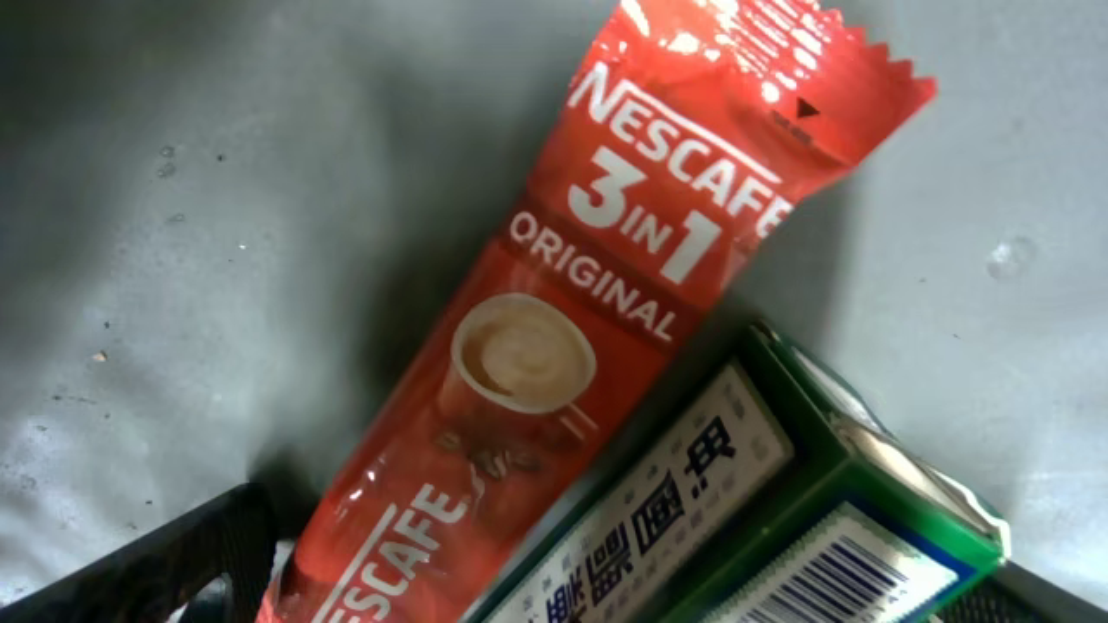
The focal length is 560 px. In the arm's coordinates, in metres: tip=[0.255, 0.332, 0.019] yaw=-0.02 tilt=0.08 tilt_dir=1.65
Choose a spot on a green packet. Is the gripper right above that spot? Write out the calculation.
Green packet: pixel (774, 520)
Spot straight below the gripper: (550, 512)
Offset right in the image: about 0.026 m
Offset up in the image: about 0.024 m
Image right, in the arm's axes = (cos(yaw), sin(yaw)) = (cos(-0.02), sin(-0.02)) = (1.000, -0.020)
Image up, in the arm's axes = (-sin(yaw), cos(yaw)) = (0.020, 1.000)
Move = offset right * image right + offset up * image up = 0.026 * (1.000, -0.020) + 0.024 * (0.020, 1.000) = (0.026, 0.023) m
Goal = tip + move = (0.255, 0.332) + (0.026, 0.023) = (0.281, 0.355) m
Length of the move = sqrt(0.026^2 + 0.023^2) = 0.035 m
Lined up (within 0.02 m)? 0.035 >= 0.02, so no
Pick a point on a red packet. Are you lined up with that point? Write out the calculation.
Red packet: pixel (736, 101)
Spot straight below the gripper: (550, 512)
Offset right in the image: about 0.021 m
Offset up in the image: about 0.066 m
Image right, in the arm's axes = (cos(yaw), sin(yaw)) = (cos(-0.02), sin(-0.02)) = (1.000, -0.020)
Image up, in the arm's axes = (-sin(yaw), cos(yaw)) = (0.020, 1.000)
Move = offset right * image right + offset up * image up = 0.021 * (1.000, -0.020) + 0.066 * (0.020, 1.000) = (0.022, 0.066) m
Goal = tip + move = (0.255, 0.332) + (0.022, 0.066) = (0.277, 0.398) m
Length of the move = sqrt(0.022^2 + 0.066^2) = 0.070 m
Lined up (within 0.02 m)? 0.070 >= 0.02, so no
